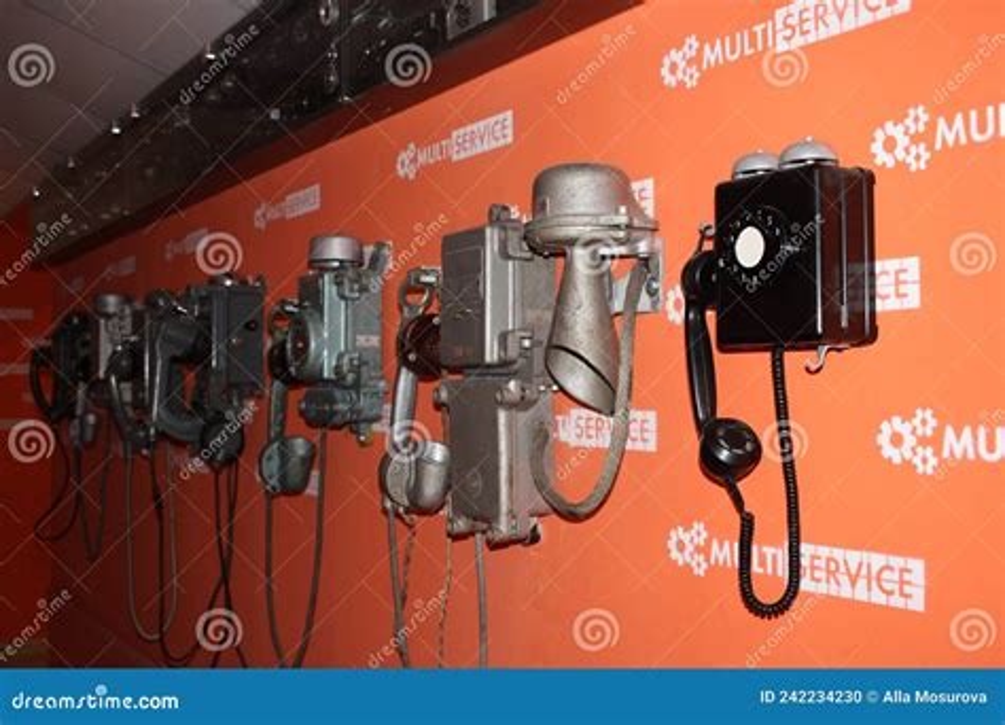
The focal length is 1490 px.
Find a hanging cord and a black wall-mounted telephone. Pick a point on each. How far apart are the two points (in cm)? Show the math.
Hanging cord: pixel (787, 509), depth ~ 174.5 cm
Black wall-mounted telephone: pixel (779, 306), depth ~ 171.3 cm
Offset in the image plane ~ 23.8 cm
Depth offset = 174.5 - 171.3 = 3.2 cm
Straight-line distance = sqrt(offset in the image plane**2 + depth offset**2) = sqrt(23.8**2 + 3.2**2) = 24.0 cm
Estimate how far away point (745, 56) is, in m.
1.853
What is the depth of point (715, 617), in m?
1.894
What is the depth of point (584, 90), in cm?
210.4
